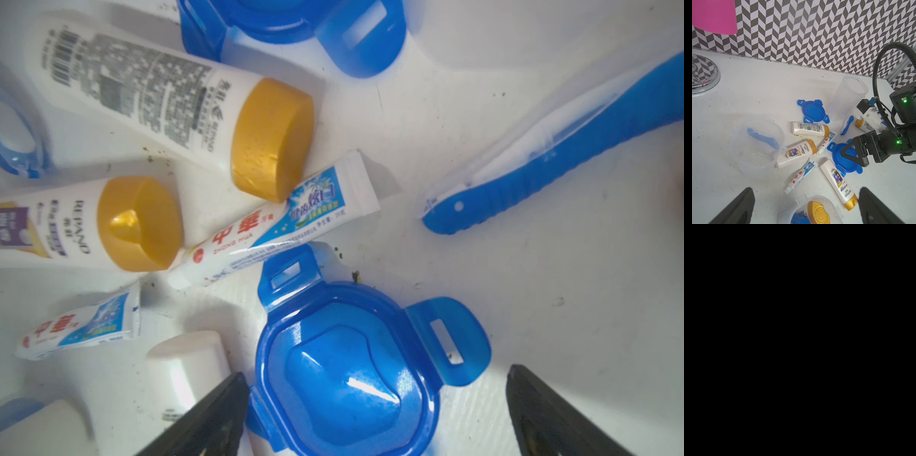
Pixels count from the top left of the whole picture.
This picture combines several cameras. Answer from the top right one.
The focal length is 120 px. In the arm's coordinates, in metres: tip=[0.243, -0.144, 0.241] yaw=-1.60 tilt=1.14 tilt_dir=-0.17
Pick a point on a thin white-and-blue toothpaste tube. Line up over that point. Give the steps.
Thin white-and-blue toothpaste tube: at (800, 175)
Spot straight below the gripper: (768, 210)
Error right in the picture ≈ 0.068 m
Error up in the picture ≈ 0.070 m
Picture right, in the arm's axes = (cos(yaw), sin(yaw)) = (cos(-1.60), sin(-1.60)) = (-0.029, -1.000)
Picture up, in the arm's axes = (-sin(yaw), cos(yaw)) = (1.000, -0.029)
Move = error right × picture right + error up × picture up = 0.068 × (-0.029, -1.000) + 0.070 × (1.000, -0.029) = (0.068, -0.070) m
Target = tip + move = (0.243, -0.144) + (0.068, -0.070) = (0.311, -0.214) m
Length of the move = √(0.068² + (-0.070)²) = 0.098 m
Already lined up (within 0.02 m)? 0.098 ≥ 0.02, so no
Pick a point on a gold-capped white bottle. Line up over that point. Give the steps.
Gold-capped white bottle: at (818, 212)
Spot straight below the gripper: (768, 210)
Error right in the picture ≈ 0.062 m
Error up in the picture ≈ -0.006 m
Picture right, in the arm's axes = (cos(yaw), sin(yaw)) = (cos(-1.60), sin(-1.60)) = (-0.029, -1.000)
Picture up, in the arm's axes = (-sin(yaw), cos(yaw)) = (1.000, -0.029)
Move = error right × picture right + error up × picture up = 0.062 × (-0.029, -1.000) + (-0.006) × (1.000, -0.029) = (-0.008, -0.062) m
Target = tip + move = (0.243, -0.144) + (-0.008, -0.062) = (0.235, -0.206) m
Length of the move = √((-0.008)² + (-0.062)²) = 0.063 m
Already lined up (within 0.02 m)? 0.063 ≥ 0.02, so no
